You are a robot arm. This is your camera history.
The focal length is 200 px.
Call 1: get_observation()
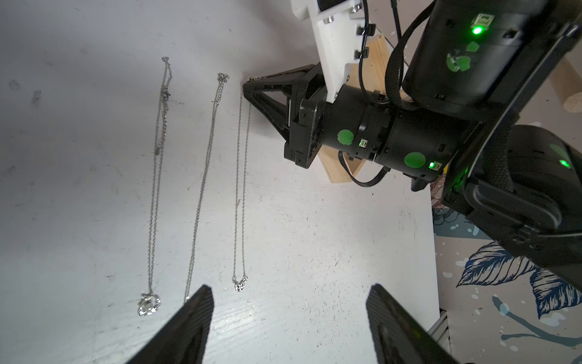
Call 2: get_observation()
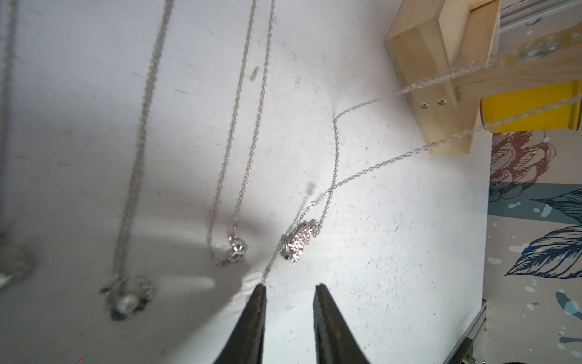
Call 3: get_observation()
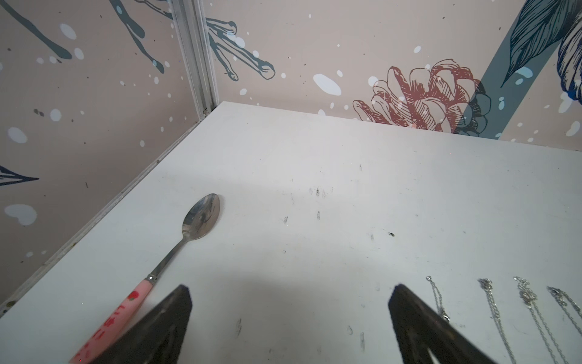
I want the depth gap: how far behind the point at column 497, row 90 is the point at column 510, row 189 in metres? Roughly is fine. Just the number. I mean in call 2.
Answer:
0.36
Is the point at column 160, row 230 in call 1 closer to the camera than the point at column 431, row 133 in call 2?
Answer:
yes
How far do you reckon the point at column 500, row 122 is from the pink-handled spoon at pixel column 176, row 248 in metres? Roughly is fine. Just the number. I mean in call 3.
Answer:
0.60
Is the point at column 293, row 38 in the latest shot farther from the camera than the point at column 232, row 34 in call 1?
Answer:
yes
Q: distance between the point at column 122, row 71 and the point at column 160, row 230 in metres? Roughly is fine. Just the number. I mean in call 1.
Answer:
0.12
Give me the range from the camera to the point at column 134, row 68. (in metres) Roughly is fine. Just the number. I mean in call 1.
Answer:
0.17
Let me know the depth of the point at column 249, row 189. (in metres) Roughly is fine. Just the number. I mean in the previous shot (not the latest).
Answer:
0.10
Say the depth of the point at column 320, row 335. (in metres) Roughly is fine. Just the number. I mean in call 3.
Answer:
0.16
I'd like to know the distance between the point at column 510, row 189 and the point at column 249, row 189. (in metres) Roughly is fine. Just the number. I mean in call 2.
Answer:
0.74
